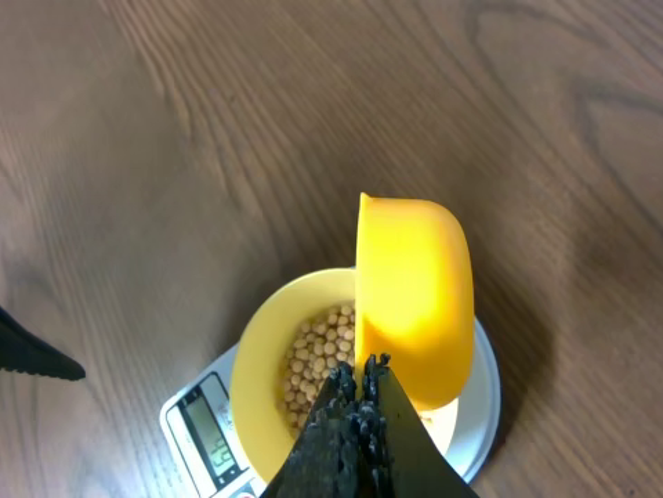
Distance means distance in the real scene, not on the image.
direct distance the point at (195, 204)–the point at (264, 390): 19.6 centimetres
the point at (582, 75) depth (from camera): 30.8 centimetres
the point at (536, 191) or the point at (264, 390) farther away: the point at (536, 191)
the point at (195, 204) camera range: 39.0 centimetres
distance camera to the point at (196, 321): 35.9 centimetres
